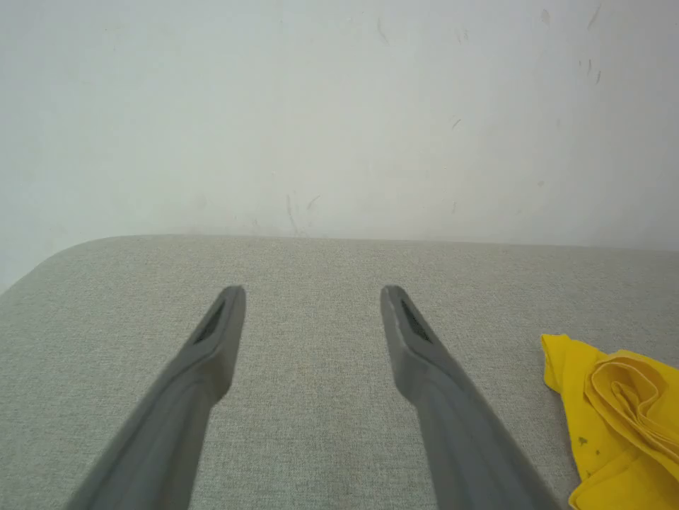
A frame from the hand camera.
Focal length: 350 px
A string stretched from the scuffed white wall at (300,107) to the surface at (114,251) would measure 11.9 inches.
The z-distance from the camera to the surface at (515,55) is 17.3 inches.
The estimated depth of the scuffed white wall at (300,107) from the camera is 18.6 inches.
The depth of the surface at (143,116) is 18.6 inches.
